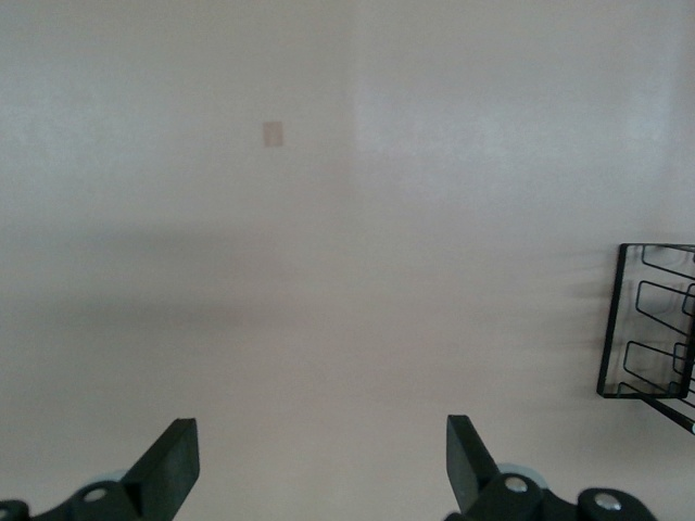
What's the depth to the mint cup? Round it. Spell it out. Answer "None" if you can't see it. None
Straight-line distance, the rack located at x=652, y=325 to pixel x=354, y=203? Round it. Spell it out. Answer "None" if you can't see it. forty-six centimetres
